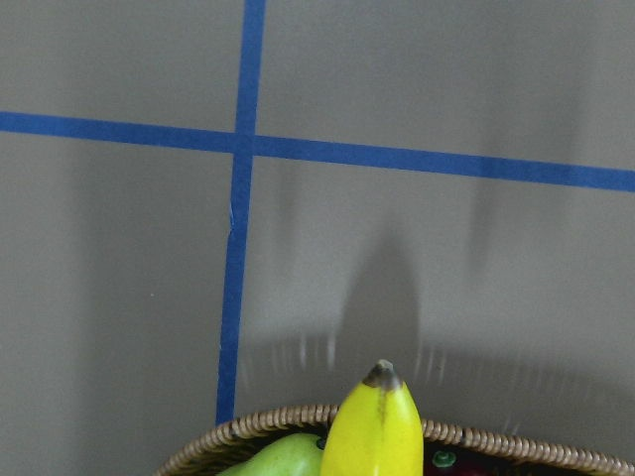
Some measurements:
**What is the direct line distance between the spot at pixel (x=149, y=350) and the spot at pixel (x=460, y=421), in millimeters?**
~174 mm

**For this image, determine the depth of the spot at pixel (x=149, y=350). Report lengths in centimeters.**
~25.3 cm

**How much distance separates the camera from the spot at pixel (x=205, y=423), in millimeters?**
~258 mm

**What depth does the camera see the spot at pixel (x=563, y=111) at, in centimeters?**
~21.6 cm

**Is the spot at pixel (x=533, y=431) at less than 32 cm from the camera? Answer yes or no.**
yes

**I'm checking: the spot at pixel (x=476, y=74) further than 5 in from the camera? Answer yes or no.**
yes

